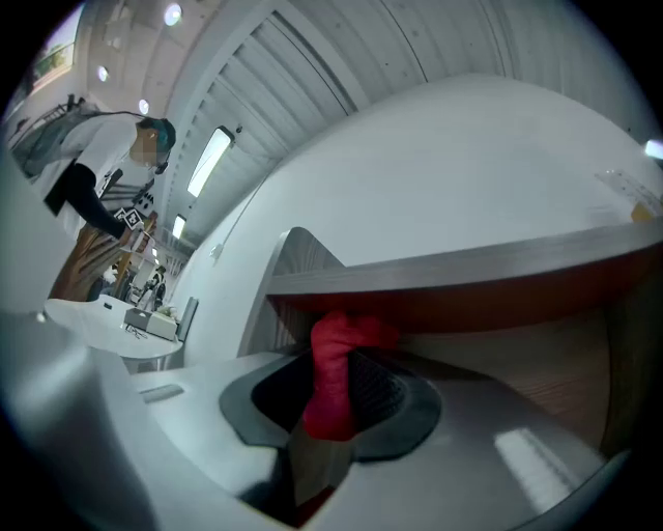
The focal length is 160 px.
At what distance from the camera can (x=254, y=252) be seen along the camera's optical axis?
1.693ft

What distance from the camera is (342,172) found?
17.32 inches

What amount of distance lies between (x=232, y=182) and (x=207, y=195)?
26.40 inches

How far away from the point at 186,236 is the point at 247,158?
101.26 inches

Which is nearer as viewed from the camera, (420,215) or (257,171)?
(420,215)

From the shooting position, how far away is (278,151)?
1501mm

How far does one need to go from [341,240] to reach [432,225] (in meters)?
0.153

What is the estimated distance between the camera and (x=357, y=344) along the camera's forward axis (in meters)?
0.094

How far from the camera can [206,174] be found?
1.350m

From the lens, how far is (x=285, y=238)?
0.368 ft

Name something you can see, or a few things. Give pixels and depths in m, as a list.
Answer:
- red cloth (337, 373): 0.090 m
- shelf board (466, 273): 0.038 m

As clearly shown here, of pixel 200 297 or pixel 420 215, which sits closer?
pixel 420 215

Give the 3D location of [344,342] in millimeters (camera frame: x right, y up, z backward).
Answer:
(8, -48, -92)

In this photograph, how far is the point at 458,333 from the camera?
0.388 feet

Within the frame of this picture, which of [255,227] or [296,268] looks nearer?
[296,268]

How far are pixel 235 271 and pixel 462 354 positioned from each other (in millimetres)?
662

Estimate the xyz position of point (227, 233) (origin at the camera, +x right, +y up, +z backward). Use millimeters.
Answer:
(-804, 243, -1067)

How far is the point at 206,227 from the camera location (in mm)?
2715
